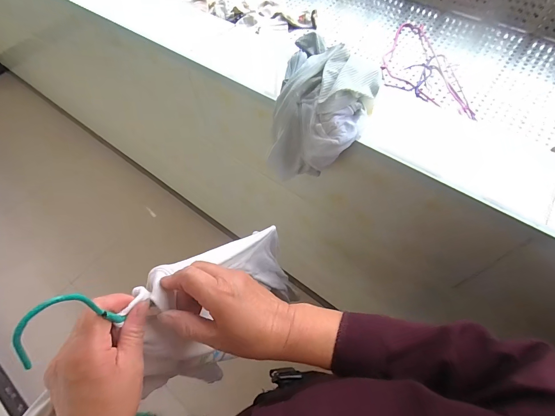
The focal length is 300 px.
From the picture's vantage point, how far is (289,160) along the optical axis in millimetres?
480

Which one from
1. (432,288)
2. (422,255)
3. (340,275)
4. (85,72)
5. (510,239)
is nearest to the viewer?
(510,239)

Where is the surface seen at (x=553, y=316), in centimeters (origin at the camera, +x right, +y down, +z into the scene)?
(38.7, 15.2, 42.5)

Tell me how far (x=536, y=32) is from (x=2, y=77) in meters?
2.660

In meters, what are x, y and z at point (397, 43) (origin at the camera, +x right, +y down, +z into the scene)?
(0.311, -0.425, 0.782)

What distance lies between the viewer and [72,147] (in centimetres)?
210.7

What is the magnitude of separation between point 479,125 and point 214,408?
1.208 meters

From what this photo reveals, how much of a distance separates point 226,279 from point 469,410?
19.0 cm

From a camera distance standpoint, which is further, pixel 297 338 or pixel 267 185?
pixel 267 185

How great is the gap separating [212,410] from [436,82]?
1.252 m

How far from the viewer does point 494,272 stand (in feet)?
1.479

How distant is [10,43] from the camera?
1.809m

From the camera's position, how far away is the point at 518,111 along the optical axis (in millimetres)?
647

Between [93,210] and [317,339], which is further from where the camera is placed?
[93,210]

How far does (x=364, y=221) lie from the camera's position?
564 mm

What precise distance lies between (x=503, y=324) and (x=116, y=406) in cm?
59.5

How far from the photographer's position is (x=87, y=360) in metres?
0.230

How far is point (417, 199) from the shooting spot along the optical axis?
441 mm

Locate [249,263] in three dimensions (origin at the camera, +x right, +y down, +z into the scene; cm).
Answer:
(-3.6, 7.3, 40.1)

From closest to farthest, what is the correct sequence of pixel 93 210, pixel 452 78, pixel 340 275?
pixel 452 78
pixel 340 275
pixel 93 210

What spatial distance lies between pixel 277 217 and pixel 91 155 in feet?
6.311

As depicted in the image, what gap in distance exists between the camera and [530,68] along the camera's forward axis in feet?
2.321

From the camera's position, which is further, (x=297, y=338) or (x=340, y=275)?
(x=340, y=275)
